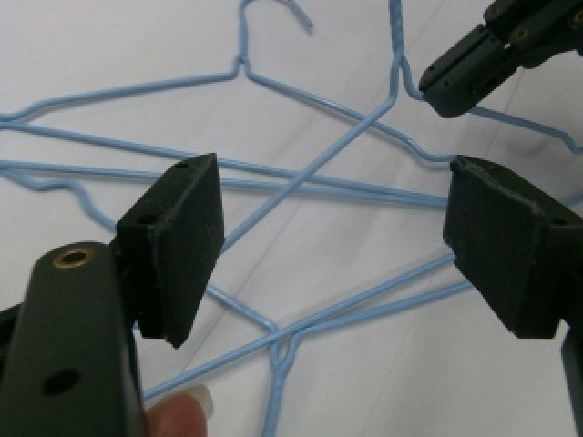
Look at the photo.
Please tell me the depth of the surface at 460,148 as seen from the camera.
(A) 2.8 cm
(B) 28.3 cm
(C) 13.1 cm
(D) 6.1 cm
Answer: (B) 28.3 cm
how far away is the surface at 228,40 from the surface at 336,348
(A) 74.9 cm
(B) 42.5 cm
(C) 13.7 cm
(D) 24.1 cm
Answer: (D) 24.1 cm
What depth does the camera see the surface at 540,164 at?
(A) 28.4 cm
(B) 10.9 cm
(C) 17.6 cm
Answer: (A) 28.4 cm
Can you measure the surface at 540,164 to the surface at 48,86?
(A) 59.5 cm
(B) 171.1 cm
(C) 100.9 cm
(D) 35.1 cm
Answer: (D) 35.1 cm
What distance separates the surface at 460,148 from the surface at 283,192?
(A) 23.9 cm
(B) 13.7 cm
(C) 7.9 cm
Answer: (B) 13.7 cm
